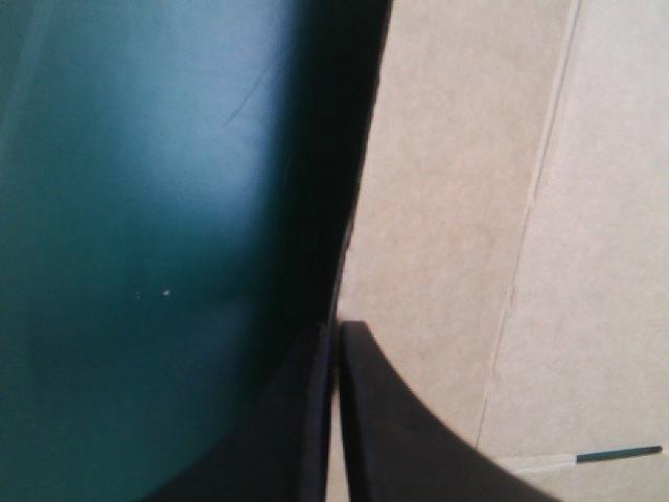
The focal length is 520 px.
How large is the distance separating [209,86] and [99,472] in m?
0.114

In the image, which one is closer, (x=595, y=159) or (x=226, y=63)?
(x=226, y=63)

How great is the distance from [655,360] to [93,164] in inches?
9.31

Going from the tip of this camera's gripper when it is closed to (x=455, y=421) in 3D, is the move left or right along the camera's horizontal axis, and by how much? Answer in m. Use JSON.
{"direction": "right", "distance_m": 0.042}

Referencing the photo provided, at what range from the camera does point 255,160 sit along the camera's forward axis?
148mm

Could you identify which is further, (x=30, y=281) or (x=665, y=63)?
(x=665, y=63)

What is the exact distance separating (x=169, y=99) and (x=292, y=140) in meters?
0.035

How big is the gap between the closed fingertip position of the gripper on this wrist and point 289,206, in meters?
0.052

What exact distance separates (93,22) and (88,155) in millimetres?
32

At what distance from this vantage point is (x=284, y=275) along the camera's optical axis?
0.158 metres

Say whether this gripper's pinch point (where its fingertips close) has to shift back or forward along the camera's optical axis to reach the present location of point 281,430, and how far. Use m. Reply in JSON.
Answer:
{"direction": "back", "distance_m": 0.045}

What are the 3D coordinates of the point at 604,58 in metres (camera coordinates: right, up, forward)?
(0.096, 0.059, 0.183)

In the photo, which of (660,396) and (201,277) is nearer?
(201,277)

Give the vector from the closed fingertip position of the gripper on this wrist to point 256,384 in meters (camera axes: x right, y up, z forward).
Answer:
(-0.025, -0.018, 0.042)

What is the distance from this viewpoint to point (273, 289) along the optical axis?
15.7cm

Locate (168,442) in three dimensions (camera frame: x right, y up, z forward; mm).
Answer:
(-48, -65, 155)

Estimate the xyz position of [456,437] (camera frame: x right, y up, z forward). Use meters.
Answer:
(0.018, -0.030, 0.073)

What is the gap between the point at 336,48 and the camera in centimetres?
14.9

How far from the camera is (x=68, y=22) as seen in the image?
0.124 metres

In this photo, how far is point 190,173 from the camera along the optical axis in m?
0.142

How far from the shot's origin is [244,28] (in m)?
0.139

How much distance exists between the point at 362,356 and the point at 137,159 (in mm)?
80

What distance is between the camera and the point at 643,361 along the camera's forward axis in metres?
0.226

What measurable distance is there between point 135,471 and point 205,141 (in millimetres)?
99

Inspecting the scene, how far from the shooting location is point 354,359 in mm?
96
